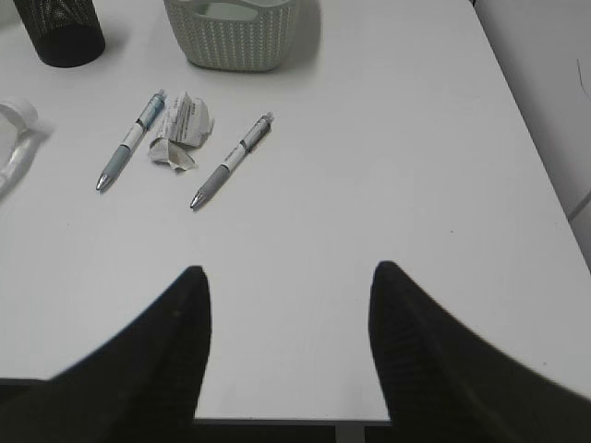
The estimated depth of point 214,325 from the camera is 35cm.
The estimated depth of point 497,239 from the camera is 41cm.
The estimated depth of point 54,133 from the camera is 47cm.
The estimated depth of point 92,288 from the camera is 37cm.
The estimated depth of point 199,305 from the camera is 11cm.
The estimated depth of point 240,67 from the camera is 53cm.
